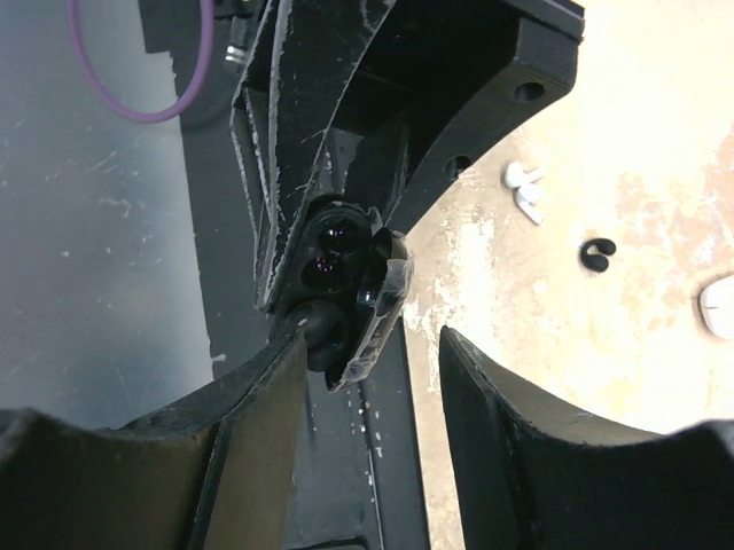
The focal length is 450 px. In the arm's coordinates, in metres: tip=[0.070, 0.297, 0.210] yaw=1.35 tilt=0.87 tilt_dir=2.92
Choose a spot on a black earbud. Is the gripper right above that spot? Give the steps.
Black earbud: pixel (594, 262)
Going straight down, the gripper lands at: (371, 336)
Offset right in the image ~ 0.166 m
Offset up in the image ~ 0.031 m
Image right, in the arm's axes = (cos(yaw), sin(yaw)) = (cos(1.35), sin(1.35)) = (0.219, 0.976)
Image up, in the arm's axes = (-sin(yaw), cos(yaw)) = (-0.976, 0.219)
Move = offset right * image right + offset up * image up = 0.166 * (0.219, 0.976) + 0.031 * (-0.976, 0.219) = (0.006, 0.169) m
Target = tip + move = (0.070, 0.297) + (0.006, 0.169) = (0.076, 0.466) m
Length of the move = sqrt(0.006**2 + 0.169**2) = 0.169 m
Lined up (within 0.02 m)? 0.169 >= 0.02, so no
